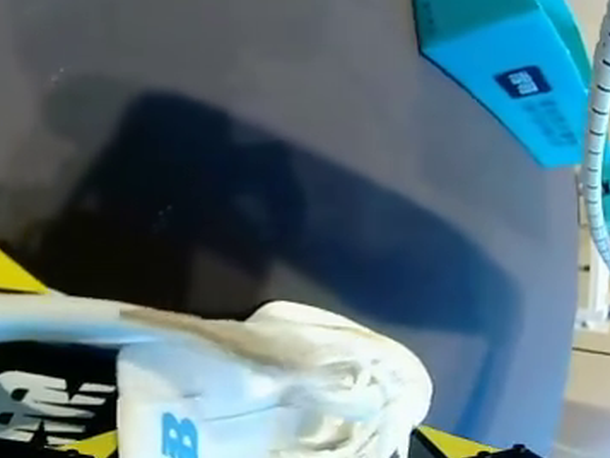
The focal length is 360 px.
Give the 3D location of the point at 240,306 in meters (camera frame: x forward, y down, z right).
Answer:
(0.198, 0.044, -0.037)

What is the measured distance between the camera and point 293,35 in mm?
239

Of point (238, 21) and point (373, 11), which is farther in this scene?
point (373, 11)

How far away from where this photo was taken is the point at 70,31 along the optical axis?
0.152 meters

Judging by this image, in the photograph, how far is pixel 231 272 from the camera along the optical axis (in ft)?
0.647

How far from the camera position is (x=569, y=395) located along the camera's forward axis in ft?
4.655

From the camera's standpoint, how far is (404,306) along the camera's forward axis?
278 millimetres

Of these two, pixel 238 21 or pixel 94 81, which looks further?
pixel 238 21

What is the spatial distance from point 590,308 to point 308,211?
5.410 feet

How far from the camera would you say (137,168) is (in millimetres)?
173

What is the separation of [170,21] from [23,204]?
0.452 ft

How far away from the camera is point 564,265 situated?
584 millimetres

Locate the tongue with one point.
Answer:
(180, 453)

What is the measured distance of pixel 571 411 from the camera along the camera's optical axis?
4.479ft

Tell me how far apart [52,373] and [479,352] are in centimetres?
39.2

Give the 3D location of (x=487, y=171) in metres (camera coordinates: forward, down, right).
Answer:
(0.384, -0.076, 0.214)

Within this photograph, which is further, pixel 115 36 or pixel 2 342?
pixel 115 36

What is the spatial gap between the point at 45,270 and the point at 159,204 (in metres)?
0.069
